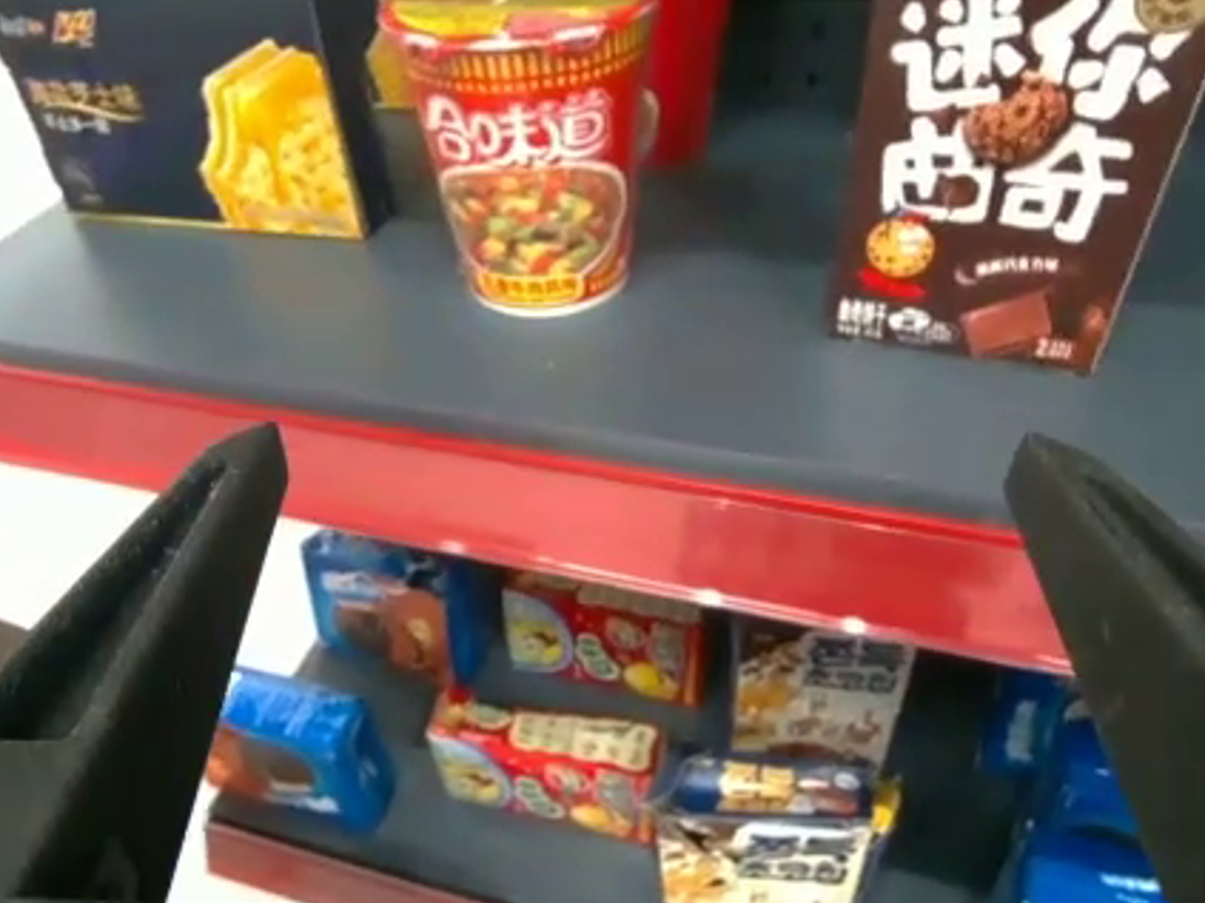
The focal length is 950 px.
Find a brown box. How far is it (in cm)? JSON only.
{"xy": [1015, 160], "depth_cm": 27.5}
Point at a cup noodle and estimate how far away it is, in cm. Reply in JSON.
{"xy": [525, 146], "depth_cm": 30.1}
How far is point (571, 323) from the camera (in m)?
0.35
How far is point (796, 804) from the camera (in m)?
0.48
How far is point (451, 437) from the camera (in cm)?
31.9
